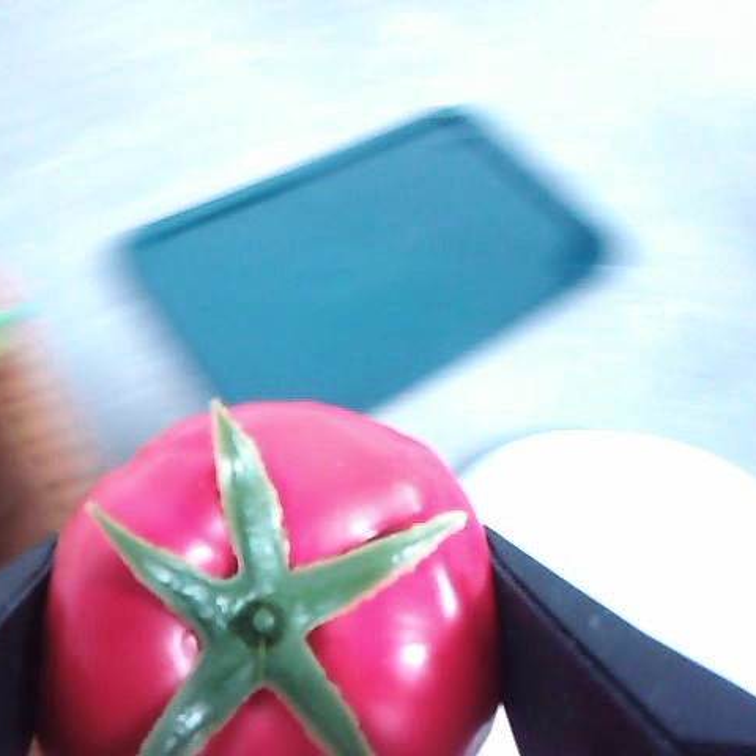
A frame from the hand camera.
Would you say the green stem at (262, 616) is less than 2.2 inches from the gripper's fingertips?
Yes.
